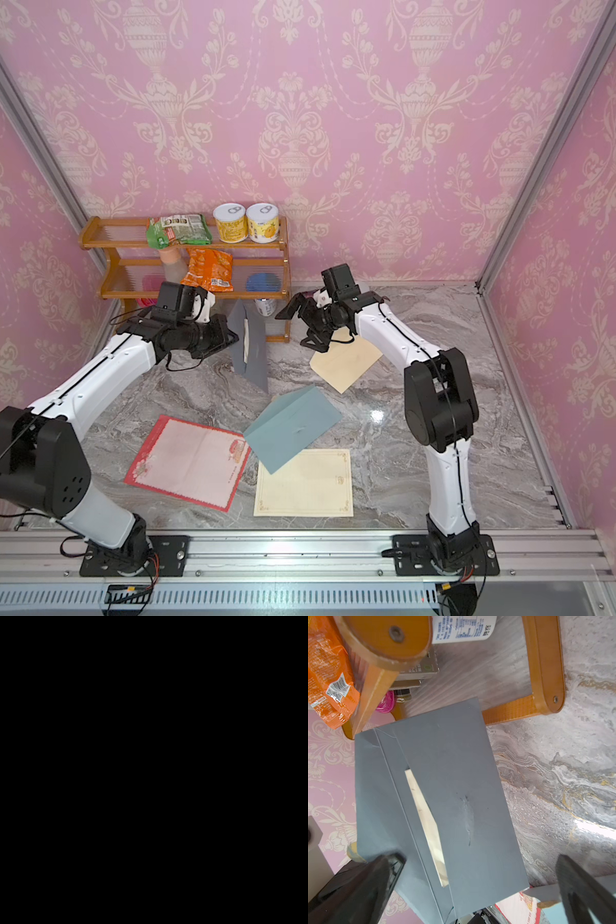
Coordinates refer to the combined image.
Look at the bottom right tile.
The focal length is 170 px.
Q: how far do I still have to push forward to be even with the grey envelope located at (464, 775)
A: 3.4 inches
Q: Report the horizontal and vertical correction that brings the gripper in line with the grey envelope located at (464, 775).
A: left by 0.3 inches, then up by 0.2 inches
